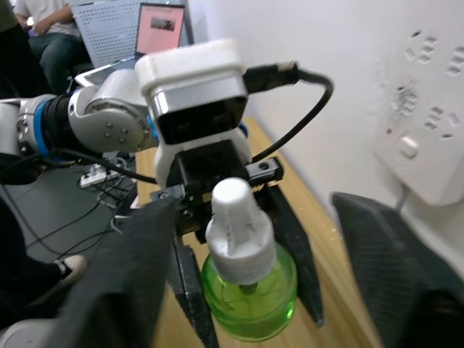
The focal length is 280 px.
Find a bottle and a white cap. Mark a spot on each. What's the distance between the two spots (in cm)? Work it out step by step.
Bottle: pixel (249, 272), depth ≈ 10.8 cm
White cap: pixel (239, 230), depth ≈ 10.2 cm
Gap across the image ≈ 1.8 cm
Depth gap = 10.8 − 10.2 = 0.6 cm
Distance = √(gap across the image² + depth gap²) = √(1.8² + 0.6²) = 1.9 cm
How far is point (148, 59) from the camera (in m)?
0.12
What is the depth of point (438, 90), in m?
0.19
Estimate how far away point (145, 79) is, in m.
0.12
